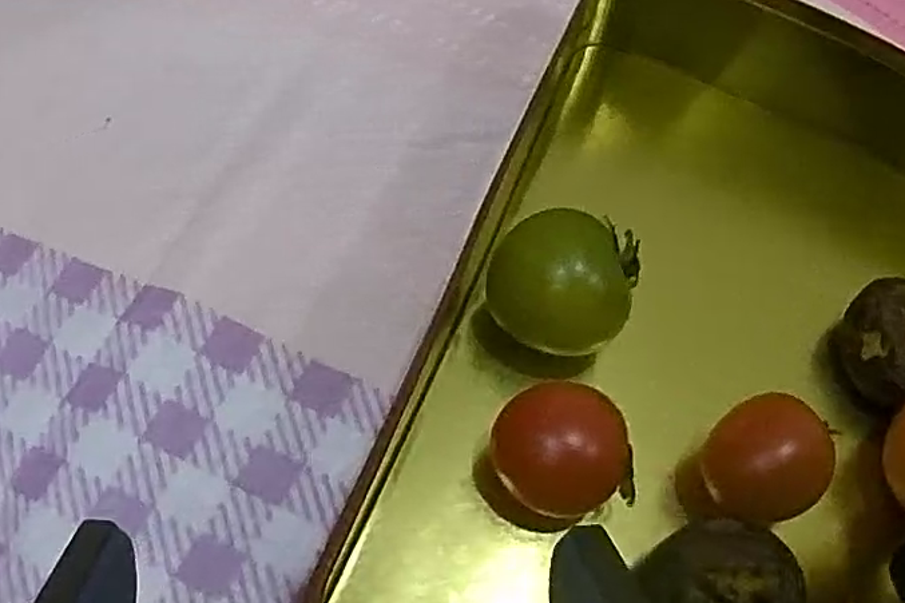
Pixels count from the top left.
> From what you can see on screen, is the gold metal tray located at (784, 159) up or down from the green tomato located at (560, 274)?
Up.
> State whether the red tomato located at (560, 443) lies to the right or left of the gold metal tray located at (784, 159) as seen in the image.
Left.
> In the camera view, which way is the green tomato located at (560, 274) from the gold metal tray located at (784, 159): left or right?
Left.
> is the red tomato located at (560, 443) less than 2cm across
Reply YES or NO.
NO.
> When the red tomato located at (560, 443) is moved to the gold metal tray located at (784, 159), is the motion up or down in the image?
Up.
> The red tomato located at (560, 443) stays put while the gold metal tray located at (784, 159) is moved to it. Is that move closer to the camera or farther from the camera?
Closer.
